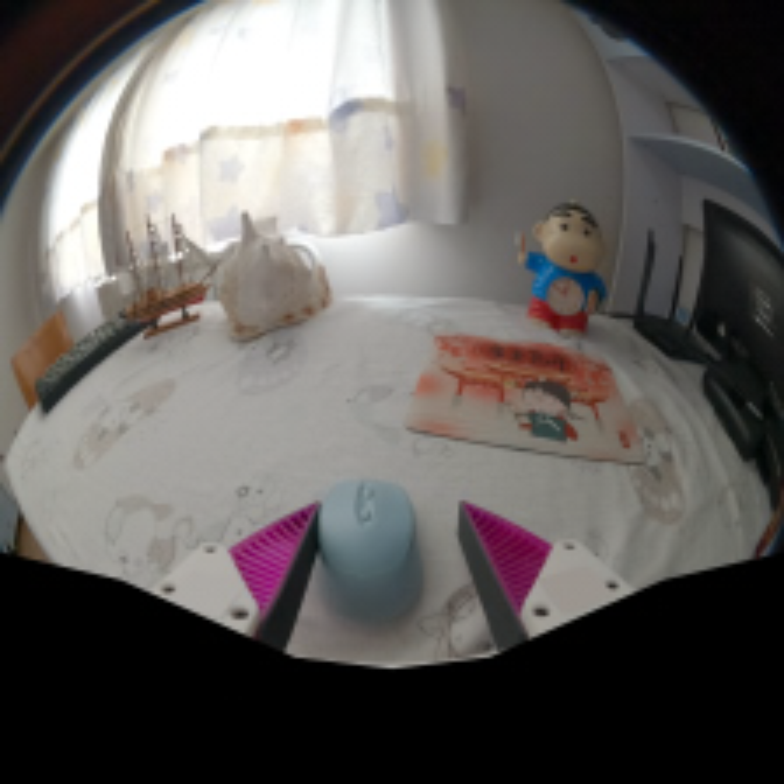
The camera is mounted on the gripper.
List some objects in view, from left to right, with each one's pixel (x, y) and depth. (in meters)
- wooden model ship: [152, 288], 0.404 m
- white conch shell: [267, 281], 0.392 m
- red illustrated mouse pad: [530, 397], 0.313 m
- cartoon boy figurine: [547, 404], 0.303 m
- cartoon boy figurine: [568, 288], 0.402 m

